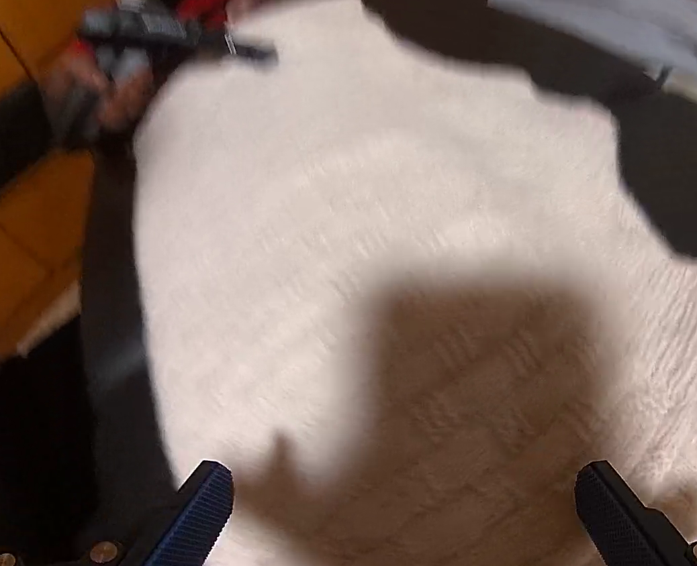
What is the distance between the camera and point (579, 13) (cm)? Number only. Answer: 51
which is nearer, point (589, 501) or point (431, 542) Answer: point (589, 501)
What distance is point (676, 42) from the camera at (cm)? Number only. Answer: 41
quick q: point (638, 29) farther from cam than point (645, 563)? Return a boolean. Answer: True
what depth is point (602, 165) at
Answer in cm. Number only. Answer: 23
